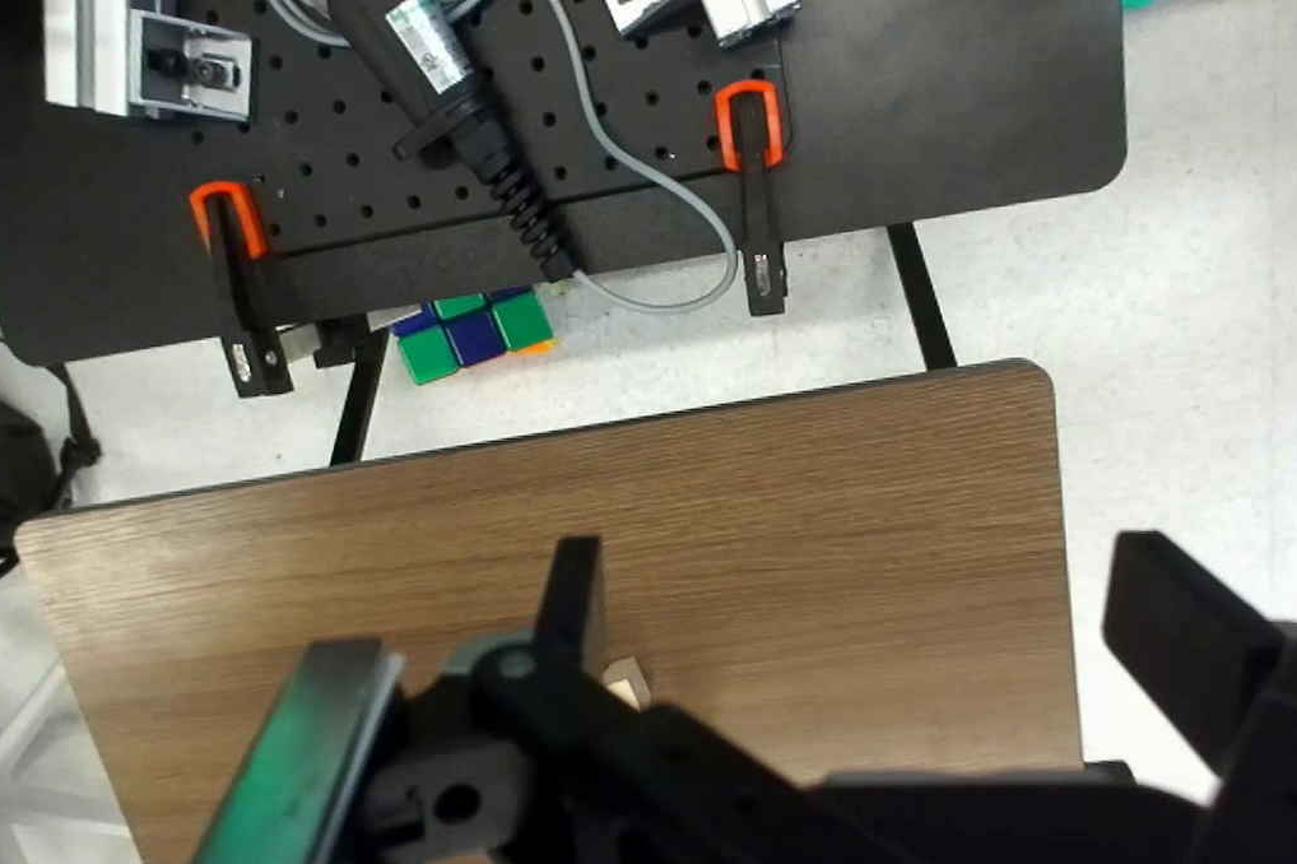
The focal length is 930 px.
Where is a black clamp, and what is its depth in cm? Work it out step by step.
Pixel: (748, 100)
Endpoints: (744, 80), (774, 314)
Apparent size = √((774 - 744)² + (314 - 80)²) = 236 px
Real size ≈ 11.0 cm
Distance from the camera = focal length × real size / apparent size = 930 × 11.0 / 236 = 43.3 cm
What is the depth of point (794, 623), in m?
0.560
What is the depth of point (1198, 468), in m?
1.205
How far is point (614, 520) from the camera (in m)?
0.547
